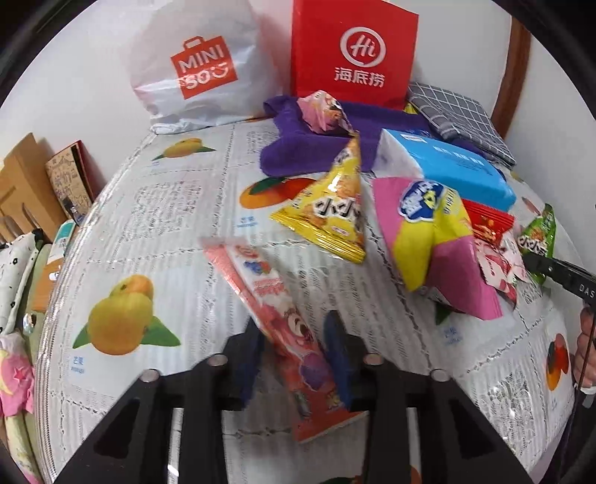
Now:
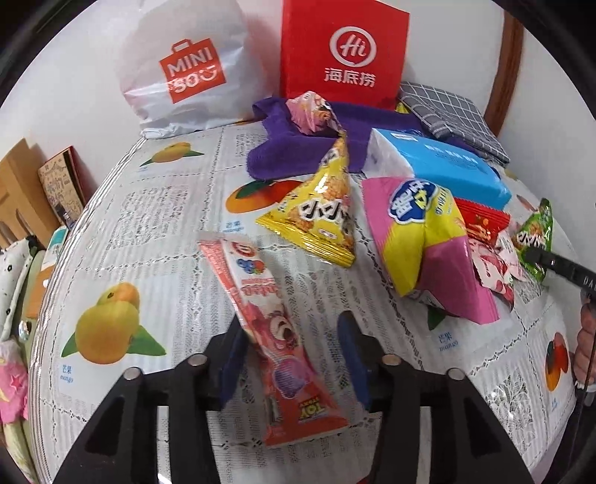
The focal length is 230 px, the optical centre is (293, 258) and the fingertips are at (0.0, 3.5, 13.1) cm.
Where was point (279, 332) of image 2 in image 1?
[297, 329]
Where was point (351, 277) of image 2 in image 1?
[362, 273]
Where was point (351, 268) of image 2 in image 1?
[362, 264]
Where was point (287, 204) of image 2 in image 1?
[302, 201]
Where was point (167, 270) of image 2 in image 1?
[182, 263]
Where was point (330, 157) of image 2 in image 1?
[344, 157]
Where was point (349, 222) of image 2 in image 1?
[361, 220]
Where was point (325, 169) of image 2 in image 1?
[338, 168]
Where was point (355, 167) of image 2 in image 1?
[365, 167]
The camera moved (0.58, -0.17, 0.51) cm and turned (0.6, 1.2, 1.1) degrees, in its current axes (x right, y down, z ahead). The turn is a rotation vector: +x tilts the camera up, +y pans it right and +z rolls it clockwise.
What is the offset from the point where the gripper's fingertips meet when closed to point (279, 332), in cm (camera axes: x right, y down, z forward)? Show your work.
Same point in image 1: (297, 329)
Lens distortion: too large to triangulate
Estimated depth ~ 9.8 cm
Right of the camera = (x - centre x) * depth / focal length = (279 - 293) * 9.8 / 230 = -0.6 cm
Down from the camera = (y - centre y) * depth / focal length = (332 - 258) * 9.8 / 230 = 3.2 cm
Offset = (right, down, depth) - fingertips = (-0.6, 3.2, 9.8) - (0.0, 3.5, 13.1) = (-0.6, -0.3, -3.3) cm
Between the fingers? maybe
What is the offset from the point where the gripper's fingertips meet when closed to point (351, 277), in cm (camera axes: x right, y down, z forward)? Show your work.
Same point in image 1: (362, 273)
Lens distortion: small
Corrected for the turn = (362, 273) rotated by (-0.6, -1.2, -1.1) degrees = (357, 274)
Shift in x = 357 - 351 = 6 px, too small to triangulate
Estimated depth ~ 14.6 cm
Right of the camera ~ 3.8 cm
Down from the camera ~ 1.3 cm
Offset = (right, down, depth) - fingertips = (3.8, 1.3, 14.6) - (0.0, 3.5, 13.1) = (3.8, -2.2, 1.5) cm
Between the fingers? no
